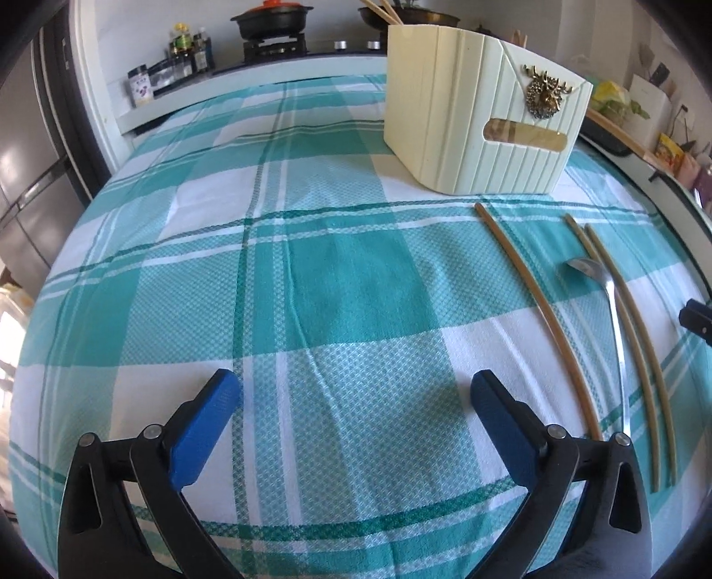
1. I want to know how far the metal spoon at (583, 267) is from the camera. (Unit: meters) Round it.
0.13m
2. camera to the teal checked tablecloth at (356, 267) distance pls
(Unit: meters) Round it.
0.15m
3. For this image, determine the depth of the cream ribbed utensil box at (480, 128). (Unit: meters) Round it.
0.14m
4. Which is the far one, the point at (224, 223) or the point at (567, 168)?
the point at (567, 168)
